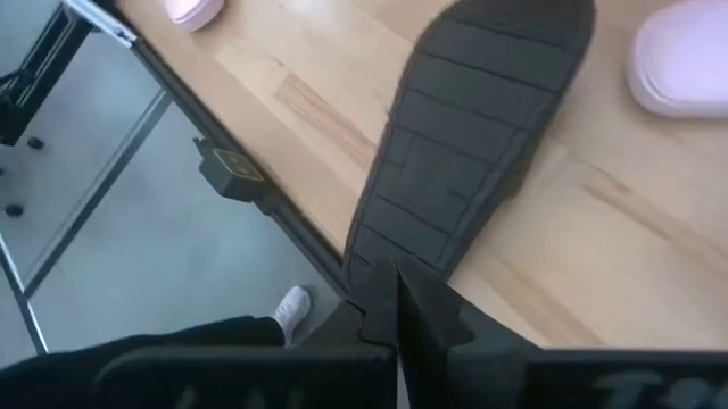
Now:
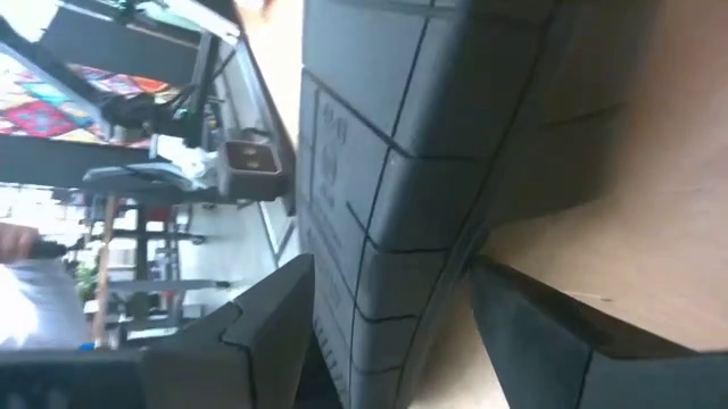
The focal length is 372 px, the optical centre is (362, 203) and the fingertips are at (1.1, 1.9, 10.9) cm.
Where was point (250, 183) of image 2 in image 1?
[244, 186]
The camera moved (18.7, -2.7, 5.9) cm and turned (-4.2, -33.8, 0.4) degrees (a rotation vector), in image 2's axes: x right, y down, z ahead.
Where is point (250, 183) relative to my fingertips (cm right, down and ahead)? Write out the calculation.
Same point in image 1: (244, 186)
Lens distortion: small
Corrected for the turn = (244, 186) rotated by (4.2, 33.8, -0.4) degrees = (470, 158)
Parallax in x = 470 − 250 = 220 px
Pixels from centre = 470 − 362 = 108 px
Depth = (focal length × move right − pixels from centre × move ahead) / parallax = (372 × 18.7 − 108 × 5.9) / 220 = (6956.4 − 637.2) / 220 = 6319.2 / 220 = 28.7 cm
Right of the camera = (x − centre x) × depth / focal length = (250 − 362) × 28.7 / 372 = -8.6 cm
Down from the camera = (y − centre y) × depth / focal length = (183 − 203) × 28.7 / 372 = -1.5 cm
Offset = (right, down, depth) − fingertips = (-8.6, -1.5, 28.7) − (1.1, 1.9, 10.9) = (-9.7, -3.4, 17.8) cm
Would the fingertips close on that exact spot? no
